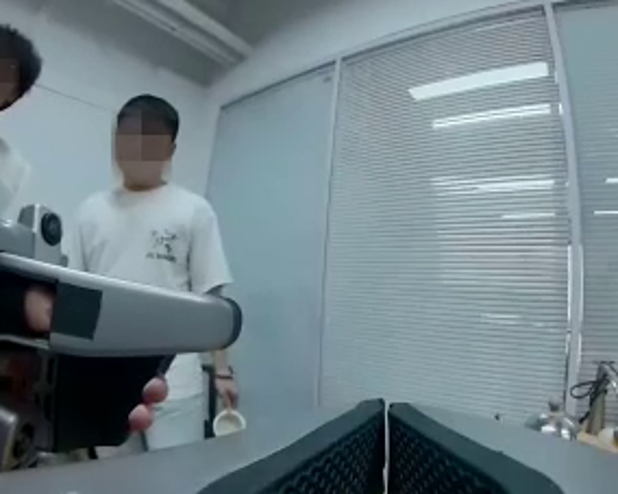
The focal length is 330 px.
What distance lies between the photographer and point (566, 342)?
86.0 cm

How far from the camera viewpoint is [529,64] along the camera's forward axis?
1007mm

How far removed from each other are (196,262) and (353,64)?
4.315 ft

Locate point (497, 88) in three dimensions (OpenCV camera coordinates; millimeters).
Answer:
(734, -653, 1092)

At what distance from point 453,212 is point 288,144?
1013mm

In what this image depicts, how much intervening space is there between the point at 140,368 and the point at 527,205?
1.211 metres

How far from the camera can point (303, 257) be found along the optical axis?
1620 mm

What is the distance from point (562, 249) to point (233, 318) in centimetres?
115.5

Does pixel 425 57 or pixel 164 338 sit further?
pixel 425 57

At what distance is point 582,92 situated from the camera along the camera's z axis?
87.0cm

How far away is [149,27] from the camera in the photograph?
209.9cm

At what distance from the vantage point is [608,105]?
0.804m

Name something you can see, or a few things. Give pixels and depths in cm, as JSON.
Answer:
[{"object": "kettle", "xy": [553, 425], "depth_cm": 40.0}]

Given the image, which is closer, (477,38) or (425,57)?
(477,38)

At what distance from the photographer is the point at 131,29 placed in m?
2.015

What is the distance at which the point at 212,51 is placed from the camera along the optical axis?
2.140 meters

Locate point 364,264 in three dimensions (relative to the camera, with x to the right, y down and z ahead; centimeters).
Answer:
(23.6, 7.6, 139.9)

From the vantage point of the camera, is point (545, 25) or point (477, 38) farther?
point (477, 38)
